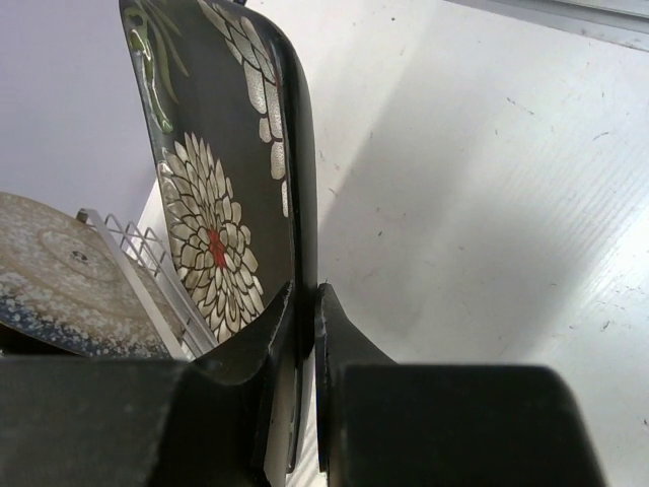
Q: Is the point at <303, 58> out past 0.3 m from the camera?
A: yes
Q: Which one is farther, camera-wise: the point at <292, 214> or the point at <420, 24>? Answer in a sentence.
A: The point at <420, 24> is further.
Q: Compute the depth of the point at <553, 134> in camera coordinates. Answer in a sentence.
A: That's 0.266 m.
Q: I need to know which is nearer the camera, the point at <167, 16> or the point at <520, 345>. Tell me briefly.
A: The point at <167, 16>, I think.
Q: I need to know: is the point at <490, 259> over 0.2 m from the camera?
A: yes
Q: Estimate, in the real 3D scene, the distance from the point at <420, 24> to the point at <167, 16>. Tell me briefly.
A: Best guess: 0.250 m.
